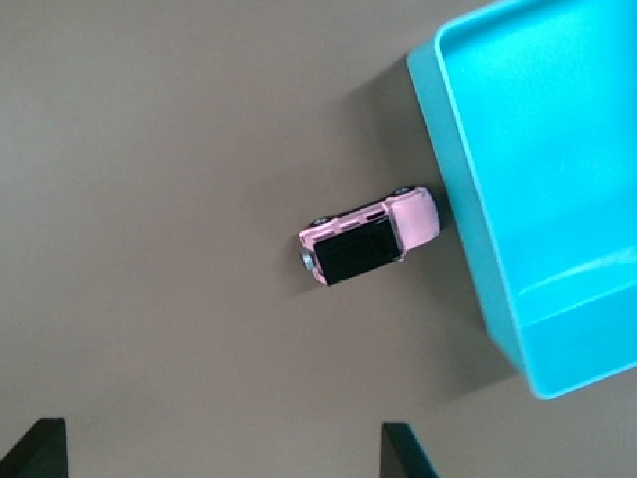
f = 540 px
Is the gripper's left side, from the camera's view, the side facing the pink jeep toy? no
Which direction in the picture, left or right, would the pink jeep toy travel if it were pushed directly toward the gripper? left
